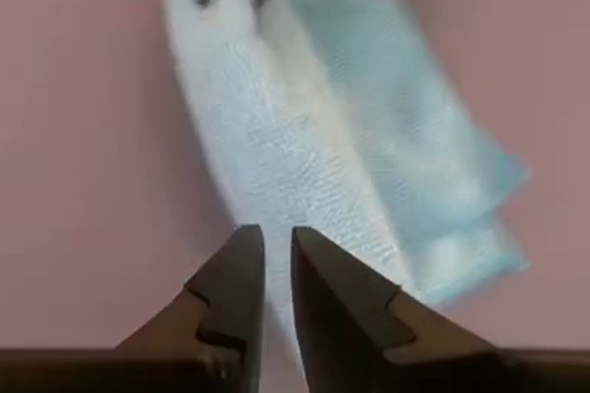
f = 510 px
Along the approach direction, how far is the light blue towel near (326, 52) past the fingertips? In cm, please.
13.6 cm.
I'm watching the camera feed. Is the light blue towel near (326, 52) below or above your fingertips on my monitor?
Above.
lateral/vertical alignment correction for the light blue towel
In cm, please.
3.5 cm right, 2.2 cm up.
